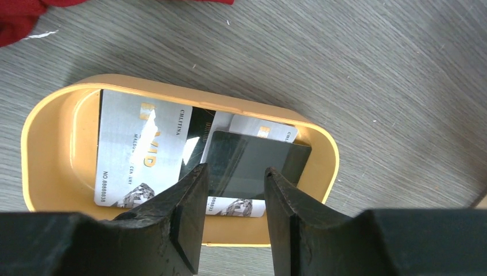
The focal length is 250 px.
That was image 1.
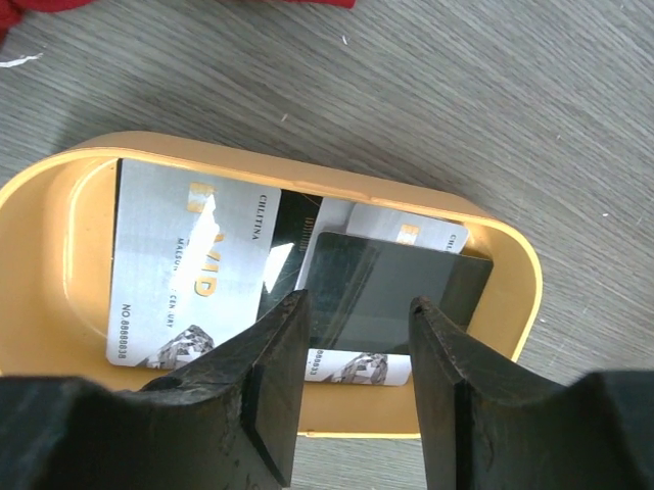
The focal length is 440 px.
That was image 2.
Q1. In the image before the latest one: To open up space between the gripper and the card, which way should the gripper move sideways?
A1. right

